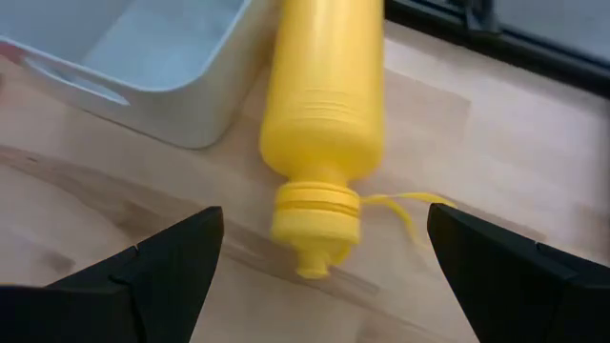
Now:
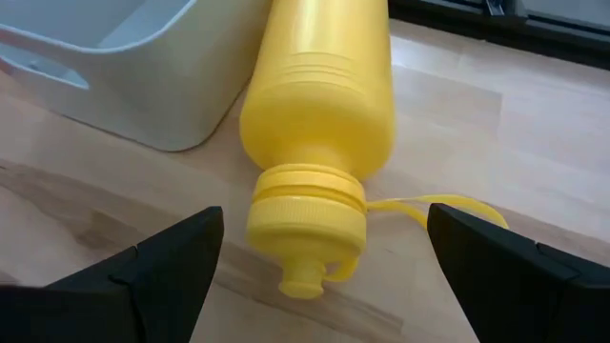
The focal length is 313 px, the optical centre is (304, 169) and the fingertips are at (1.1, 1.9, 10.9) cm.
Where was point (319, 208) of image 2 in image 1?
[326, 219]
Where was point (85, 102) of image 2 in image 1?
[116, 110]
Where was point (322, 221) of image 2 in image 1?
[330, 228]
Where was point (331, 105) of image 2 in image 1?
[337, 138]
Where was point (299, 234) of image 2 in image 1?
[312, 236]
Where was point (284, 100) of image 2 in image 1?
[299, 131]
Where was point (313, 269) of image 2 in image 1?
[321, 258]
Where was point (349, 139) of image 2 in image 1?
[348, 160]
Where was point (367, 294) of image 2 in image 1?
[354, 268]
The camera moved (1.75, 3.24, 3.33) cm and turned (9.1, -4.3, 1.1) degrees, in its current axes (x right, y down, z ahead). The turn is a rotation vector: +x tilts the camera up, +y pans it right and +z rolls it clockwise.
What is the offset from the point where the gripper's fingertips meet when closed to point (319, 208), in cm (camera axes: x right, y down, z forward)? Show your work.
In image 1: (326, 219)
Lens distortion: small
Without the rotation = (326, 219) rotated by (-9.1, 4.3, -1.1) degrees = (353, 272)
Disparity in y = 272 − 208 = 64 px
Pixels from centre = 272 − 169 = 103 px
Depth = (focal length × move down − pixels from centre × move ahead) / disparity = (313 × 3.24 − 103 × 3.33) / 64 = (1014.12 − 342.99) / 64 = 671.13 / 64 = 10.5 cm
Right of the camera = (x − centre x) × depth / focal length = (319 − 304) × 10.5 / 313 = 0.5 cm
Down from the camera = (y − centre y) × depth / focal length = (208 − 169) × 10.5 / 313 = 1.3 cm
From the fingertips = (right, down, depth) − fingertips = (0.5, 1.3, 10.5) − (1.1, 1.9, 10.9) = (-0.6, -0.6, -0.4) cm
Between the fingers? yes
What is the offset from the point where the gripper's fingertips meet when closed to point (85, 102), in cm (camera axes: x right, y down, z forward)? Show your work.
In image 1: (116, 110)
Lens distortion: small
Without the rotation = (116, 110) rotated by (-9.1, 4.3, -1.1) degrees = (149, 165)
Disparity in x = 149 − 85 = 64 px
Pixels from centre = 149 − 304 = -155 px
Depth = (focal length × move right − pixels from centre × move ahead) / disparity = (313 × 1.75 − (-155) × 3.33) / 64 = (547.75 − (-516.15)) / 64 = 1063.9 / 64 = 16.6 cm
Right of the camera ≈ -11.8 cm
Down from the camera ≈ -3.6 cm
From the fingertips = (right, down, depth) − fingertips = (-11.8, -3.6, 16.6) − (1.1, 1.9, 10.9) = (-12.9, -5.5, 5.7) cm
Between the fingers? no
